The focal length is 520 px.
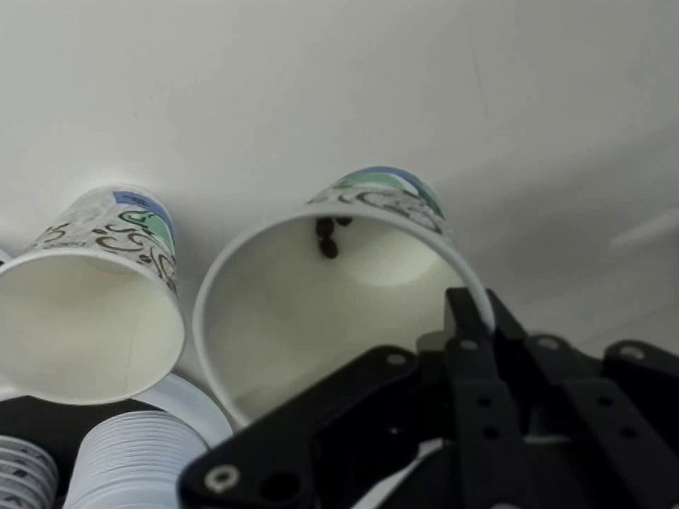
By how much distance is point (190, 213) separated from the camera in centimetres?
35.0

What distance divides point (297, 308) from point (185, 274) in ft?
0.613

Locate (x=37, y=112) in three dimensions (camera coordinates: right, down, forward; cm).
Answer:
(-16.7, -7.9, 30.6)

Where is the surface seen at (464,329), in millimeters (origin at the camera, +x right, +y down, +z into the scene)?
(33, 20, 134)

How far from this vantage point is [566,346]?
12.3cm

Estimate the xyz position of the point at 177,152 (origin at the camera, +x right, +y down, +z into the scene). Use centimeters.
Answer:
(-9.8, -6.3, 32.9)

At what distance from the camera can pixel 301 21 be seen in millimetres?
303

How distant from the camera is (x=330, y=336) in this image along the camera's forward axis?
0.693 feet

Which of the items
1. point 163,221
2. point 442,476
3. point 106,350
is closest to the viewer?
point 442,476

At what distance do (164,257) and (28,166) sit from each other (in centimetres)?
11.2

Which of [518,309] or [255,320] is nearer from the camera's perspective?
[255,320]

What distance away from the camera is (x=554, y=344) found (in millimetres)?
123

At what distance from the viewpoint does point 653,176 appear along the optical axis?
40.3cm

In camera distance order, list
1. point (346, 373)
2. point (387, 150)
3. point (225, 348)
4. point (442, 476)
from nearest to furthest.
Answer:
point (442, 476), point (346, 373), point (225, 348), point (387, 150)

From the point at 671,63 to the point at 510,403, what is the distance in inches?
14.55

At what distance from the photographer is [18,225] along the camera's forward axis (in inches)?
13.18

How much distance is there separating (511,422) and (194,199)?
0.292 meters

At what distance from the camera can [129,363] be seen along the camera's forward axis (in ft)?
0.954

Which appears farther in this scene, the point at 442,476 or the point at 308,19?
the point at 308,19

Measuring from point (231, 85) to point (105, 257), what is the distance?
13.4cm

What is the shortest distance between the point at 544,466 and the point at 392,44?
0.284m

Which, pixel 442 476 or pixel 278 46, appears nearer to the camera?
pixel 442 476

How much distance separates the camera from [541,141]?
36.7cm
